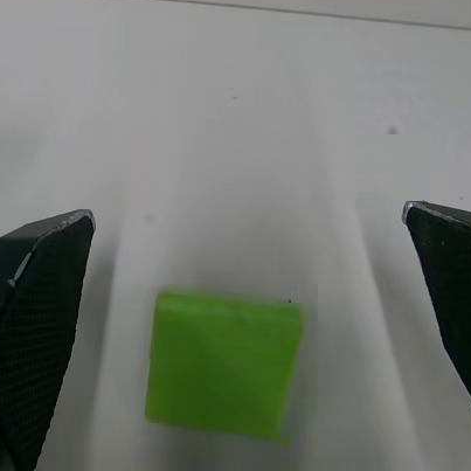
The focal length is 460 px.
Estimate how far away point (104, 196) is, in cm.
13.0
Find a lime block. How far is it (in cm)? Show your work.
Position in the image: (222, 364)
Endpoints: (149, 352), (293, 373)
Size in the image = √((293 − 149)² + (373 − 352)²) = 146 px
True size ≈ 2.9 cm
Depth = focal length × true size / size in the image = 460 × 2.9 / 146 = 9.1 cm
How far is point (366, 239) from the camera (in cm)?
12.8
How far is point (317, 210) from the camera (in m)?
0.132
